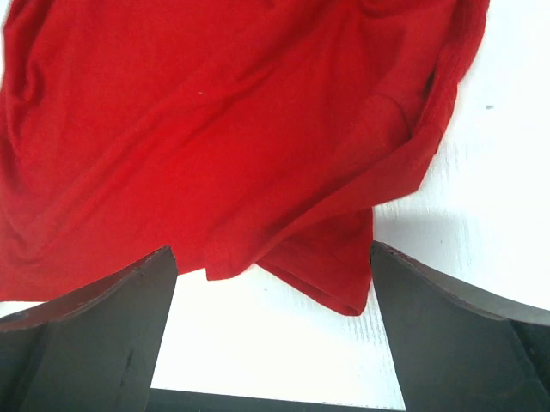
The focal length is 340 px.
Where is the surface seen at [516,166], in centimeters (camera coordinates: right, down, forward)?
(13.3, -2.5, 18.3)

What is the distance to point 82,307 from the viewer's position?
0.081 metres

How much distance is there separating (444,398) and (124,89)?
310 millimetres

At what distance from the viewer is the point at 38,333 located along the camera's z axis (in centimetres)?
6.3

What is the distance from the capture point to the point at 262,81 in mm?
238

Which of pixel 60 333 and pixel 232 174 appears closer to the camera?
pixel 60 333

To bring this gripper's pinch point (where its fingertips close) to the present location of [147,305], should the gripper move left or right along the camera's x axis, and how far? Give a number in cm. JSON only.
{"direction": "left", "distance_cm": 4.3}

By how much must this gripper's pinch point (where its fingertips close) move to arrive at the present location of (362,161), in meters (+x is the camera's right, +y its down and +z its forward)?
(0.054, -0.047, 0.055)

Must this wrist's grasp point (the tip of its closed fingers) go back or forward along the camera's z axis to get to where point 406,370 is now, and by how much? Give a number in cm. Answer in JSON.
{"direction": "back", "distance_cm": 3.9}

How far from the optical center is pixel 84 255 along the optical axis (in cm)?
31.6

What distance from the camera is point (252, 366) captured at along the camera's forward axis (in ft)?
0.832

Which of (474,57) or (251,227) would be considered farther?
(251,227)

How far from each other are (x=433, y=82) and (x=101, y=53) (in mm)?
279

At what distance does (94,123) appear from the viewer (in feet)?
1.000

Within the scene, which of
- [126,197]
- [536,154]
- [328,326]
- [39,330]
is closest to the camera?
[39,330]

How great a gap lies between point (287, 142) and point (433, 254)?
119mm

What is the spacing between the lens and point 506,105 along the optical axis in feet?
0.605

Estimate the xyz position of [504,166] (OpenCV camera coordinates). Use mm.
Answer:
(128, -24, 185)

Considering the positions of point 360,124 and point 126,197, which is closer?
point 360,124

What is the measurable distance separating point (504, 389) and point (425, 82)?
17.0 centimetres

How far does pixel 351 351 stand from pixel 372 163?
0.125 meters

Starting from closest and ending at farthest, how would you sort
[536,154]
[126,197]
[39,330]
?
[39,330] < [536,154] < [126,197]

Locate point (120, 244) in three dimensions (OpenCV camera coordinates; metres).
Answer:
(-0.138, 0.030, 0.297)

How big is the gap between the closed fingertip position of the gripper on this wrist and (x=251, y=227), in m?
0.090

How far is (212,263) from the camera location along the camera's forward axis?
25.2 centimetres

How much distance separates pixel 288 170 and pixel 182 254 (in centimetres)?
11.3

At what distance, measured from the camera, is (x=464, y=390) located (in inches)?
3.02
